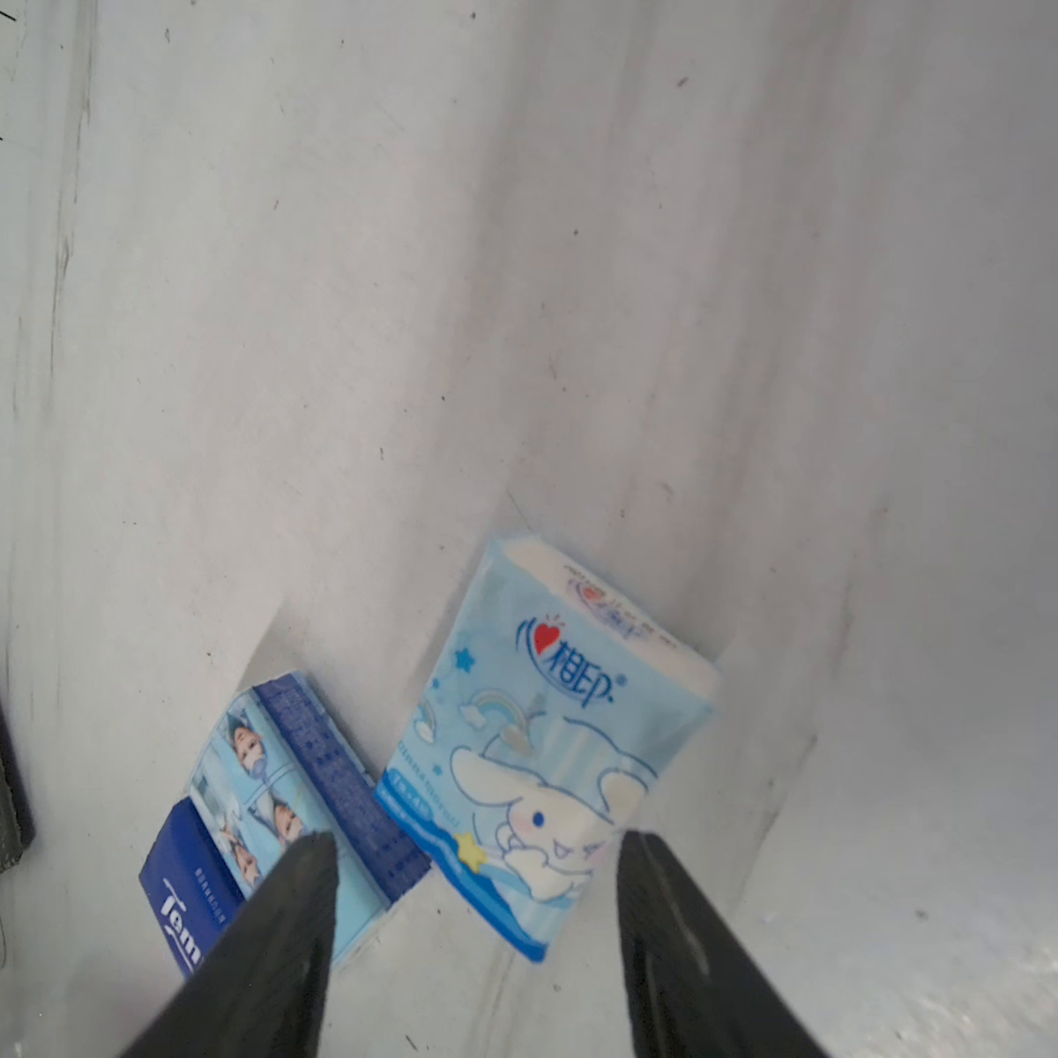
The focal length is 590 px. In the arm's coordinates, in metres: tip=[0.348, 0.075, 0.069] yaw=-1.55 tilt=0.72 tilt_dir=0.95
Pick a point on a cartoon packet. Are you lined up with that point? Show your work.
Cartoon packet: pixel (557, 760)
Where the gripper would land if lowered straight down: (560, 793)
Offset right in the image ≈ -0.001 m
Offset up in the image ≈ 0.006 m
Image right, in the arm's axes = (cos(yaw), sin(yaw)) = (cos(-1.55), sin(-1.55)) = (0.021, -1.000)
Image up, in the arm's axes = (-sin(yaw), cos(yaw)) = (1.000, 0.021)
Move = offset right × image right + offset up × image up = -0.001 × (0.021, -1.000) + 0.006 × (1.000, 0.021) = (0.006, 0.001) m
New position = tip + move = (0.348, 0.075) + (0.006, 0.001) = (0.354, 0.076) m
Length of the move = √(0.006² + 0.001²) = 0.006 m
Lined up (within 0.02 m)? 0.006 < 0.02, so yes
